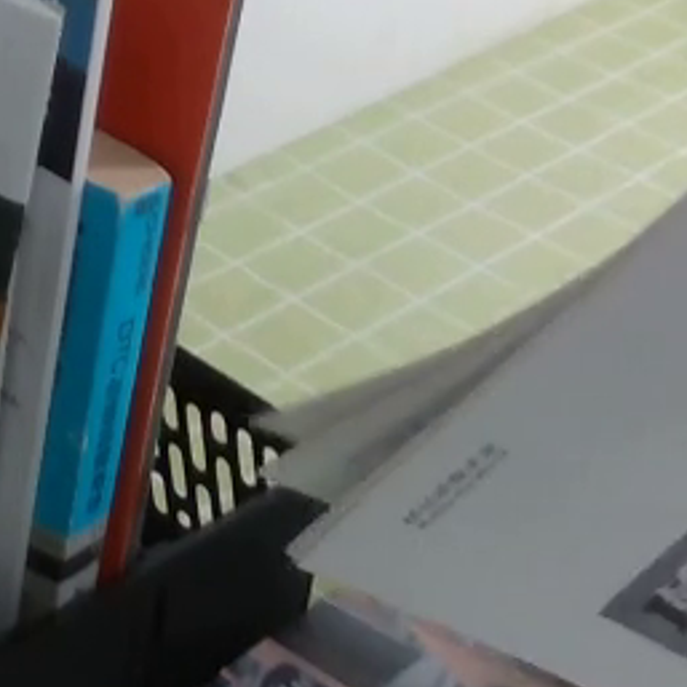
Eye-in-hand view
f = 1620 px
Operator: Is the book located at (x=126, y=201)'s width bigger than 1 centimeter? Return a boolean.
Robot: true
